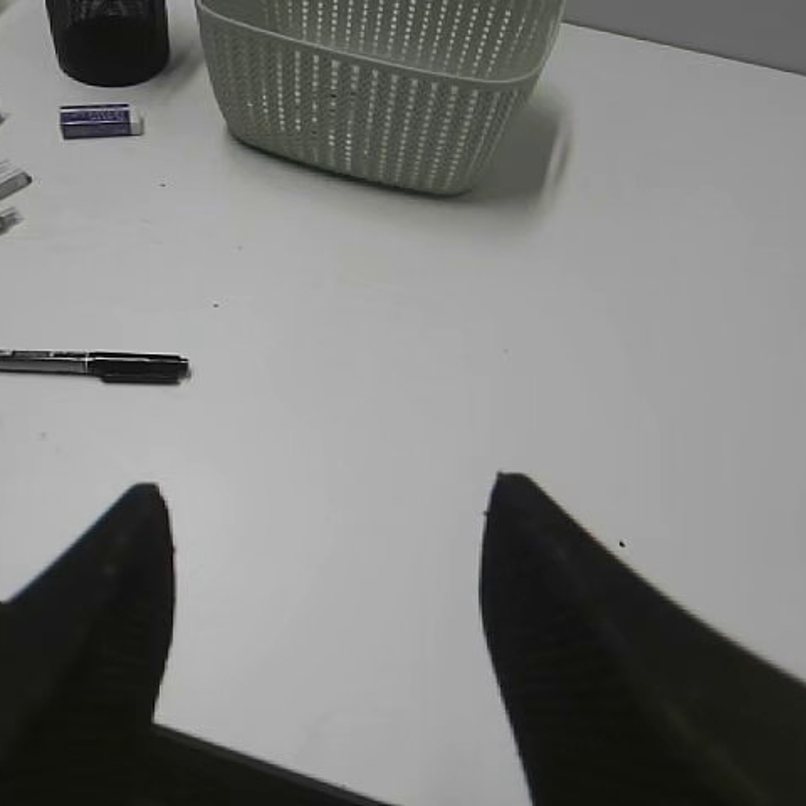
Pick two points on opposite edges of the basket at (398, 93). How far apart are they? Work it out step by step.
True size ≈ 18.2 cm
Opposite edges: (217, 97), (526, 97)
Apparent size = 526 - 217 = 309 px
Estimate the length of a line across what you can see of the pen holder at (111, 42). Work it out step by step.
True size ≈ 7.3 cm
Opposite edges: (54, 43), (168, 43)
Apparent size = 168 - 54 = 114 px
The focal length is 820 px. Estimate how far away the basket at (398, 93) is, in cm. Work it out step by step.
Distance = focal length · true size / apparent size = 820 · 18.2 / 309 = 48.3 cm
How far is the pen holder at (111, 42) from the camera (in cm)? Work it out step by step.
Distance = focal length · true size / apparent size = 820 · 7.3 / 114 = 52.5 cm
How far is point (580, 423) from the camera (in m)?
0.411
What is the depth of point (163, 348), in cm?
42.3
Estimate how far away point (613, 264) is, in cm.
48.3
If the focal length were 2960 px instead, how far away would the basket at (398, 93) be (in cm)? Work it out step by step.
Distance = focal length · true size / apparent size = 2960 · 18.2 / 309 = 174.3 cm
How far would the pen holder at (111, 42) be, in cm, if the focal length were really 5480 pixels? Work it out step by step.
Distance = focal length · true size / apparent size = 5480 · 7.3 / 114 = 350.9 cm
